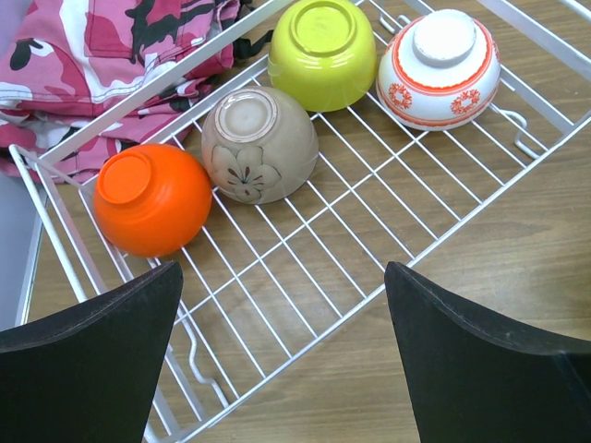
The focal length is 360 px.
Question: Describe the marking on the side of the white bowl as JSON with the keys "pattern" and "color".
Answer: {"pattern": "floral", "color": "orange-red"}

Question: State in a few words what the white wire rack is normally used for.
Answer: holding or drying dishes

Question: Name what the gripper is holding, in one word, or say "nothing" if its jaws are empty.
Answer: nothing

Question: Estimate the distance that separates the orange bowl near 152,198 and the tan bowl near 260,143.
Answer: About 0.101 m.

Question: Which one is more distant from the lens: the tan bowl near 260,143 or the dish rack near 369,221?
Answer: Farther: the dish rack

